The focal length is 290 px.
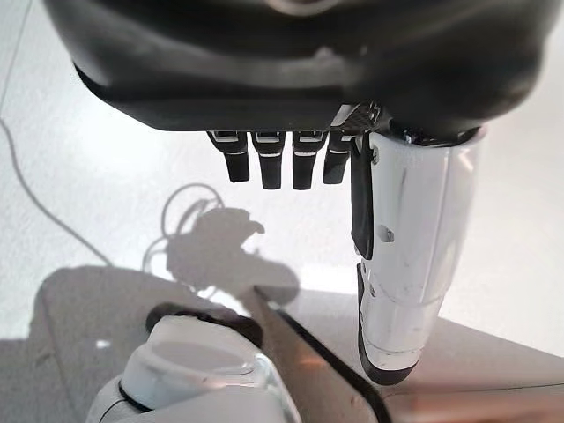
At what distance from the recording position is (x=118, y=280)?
0.438 meters

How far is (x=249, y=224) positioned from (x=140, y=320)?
22.4 cm

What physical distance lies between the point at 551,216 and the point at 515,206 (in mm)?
132

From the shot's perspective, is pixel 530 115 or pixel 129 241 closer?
pixel 129 241

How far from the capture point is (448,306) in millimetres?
617

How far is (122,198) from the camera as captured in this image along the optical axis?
460mm

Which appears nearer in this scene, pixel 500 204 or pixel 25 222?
pixel 25 222

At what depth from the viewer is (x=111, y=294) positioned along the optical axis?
43.1 centimetres

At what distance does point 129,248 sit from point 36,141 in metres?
0.215

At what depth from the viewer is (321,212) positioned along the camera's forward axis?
1.843ft

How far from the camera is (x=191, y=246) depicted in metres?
0.478

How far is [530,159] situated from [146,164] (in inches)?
37.16

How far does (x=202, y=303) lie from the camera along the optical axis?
467mm

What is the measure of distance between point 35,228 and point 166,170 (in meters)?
0.201

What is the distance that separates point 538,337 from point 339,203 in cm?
60.0

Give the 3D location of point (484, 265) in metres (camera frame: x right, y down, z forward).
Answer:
(0.458, 0.138, 0.666)

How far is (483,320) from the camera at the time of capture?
2.096 ft

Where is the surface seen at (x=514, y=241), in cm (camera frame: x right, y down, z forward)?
(56.1, 8.6, 70.8)

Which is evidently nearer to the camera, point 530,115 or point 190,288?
point 190,288

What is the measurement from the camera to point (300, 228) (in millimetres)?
543

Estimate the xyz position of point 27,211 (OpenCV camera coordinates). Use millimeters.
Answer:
(-384, 7, 420)
